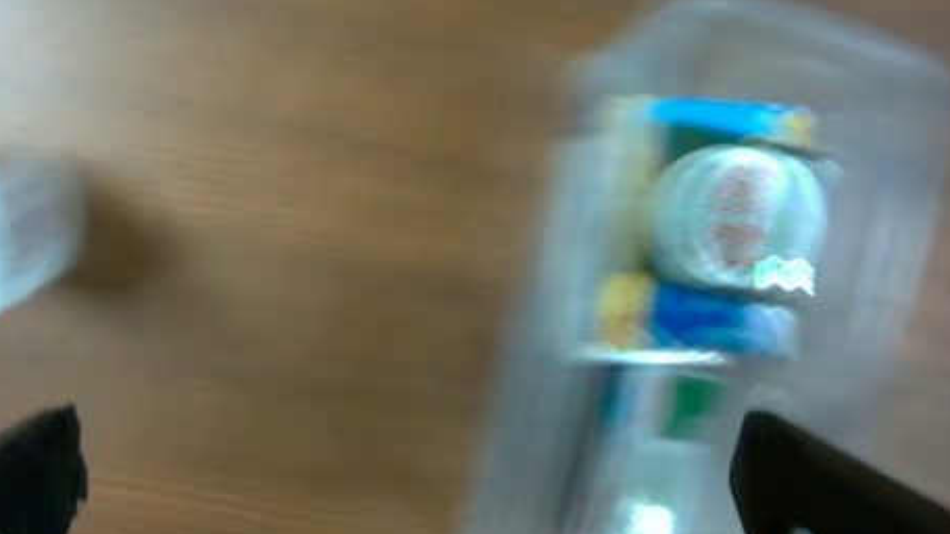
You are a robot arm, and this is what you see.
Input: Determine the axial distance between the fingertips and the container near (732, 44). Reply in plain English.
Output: Depth-wise, along the approach, the container near (732, 44) lies in front of the fingers by 0.30 m.
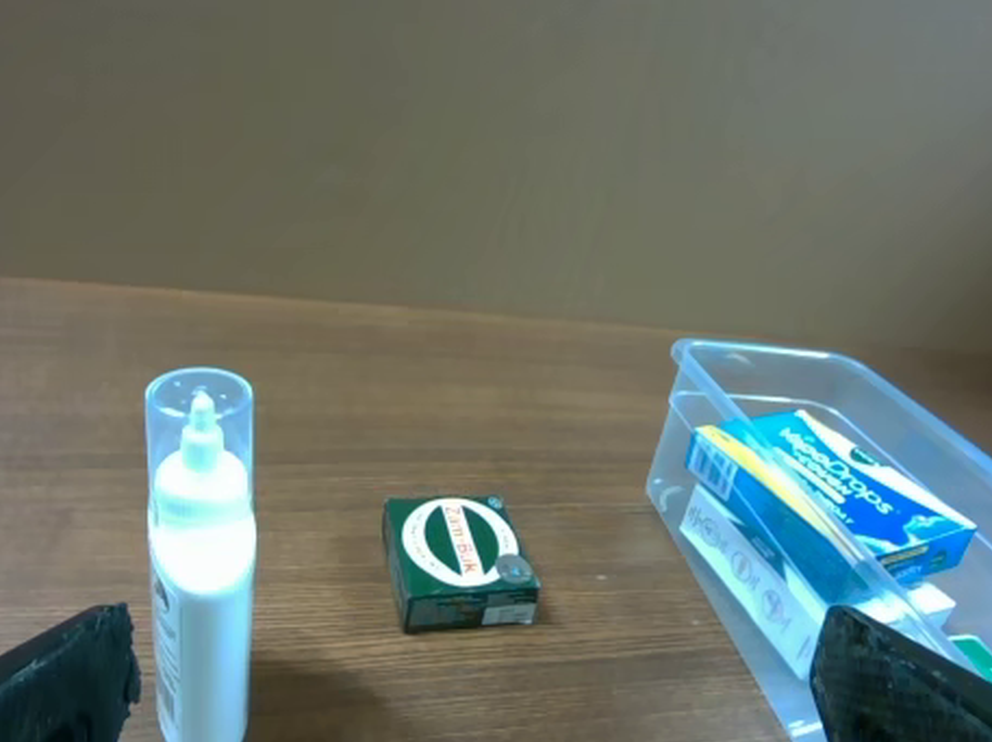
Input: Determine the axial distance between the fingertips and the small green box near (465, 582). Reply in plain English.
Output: Depth-wise, along the approach, the small green box near (465, 582) lies in front of the fingers by 0.17 m.
